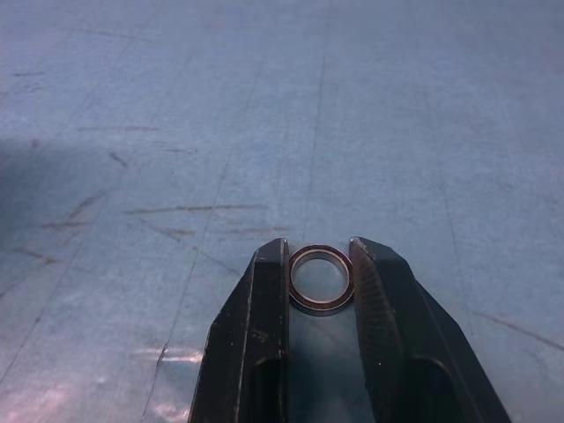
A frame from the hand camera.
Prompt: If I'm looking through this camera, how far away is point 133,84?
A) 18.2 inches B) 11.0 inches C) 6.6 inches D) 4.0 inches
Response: C

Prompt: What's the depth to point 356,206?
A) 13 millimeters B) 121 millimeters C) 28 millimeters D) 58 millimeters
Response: B

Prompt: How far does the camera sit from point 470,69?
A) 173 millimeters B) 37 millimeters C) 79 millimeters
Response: A

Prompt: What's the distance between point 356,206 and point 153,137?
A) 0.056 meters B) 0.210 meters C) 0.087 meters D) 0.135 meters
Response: C

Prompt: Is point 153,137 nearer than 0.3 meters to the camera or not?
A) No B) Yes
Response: B

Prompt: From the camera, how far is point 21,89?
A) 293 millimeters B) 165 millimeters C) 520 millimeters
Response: B

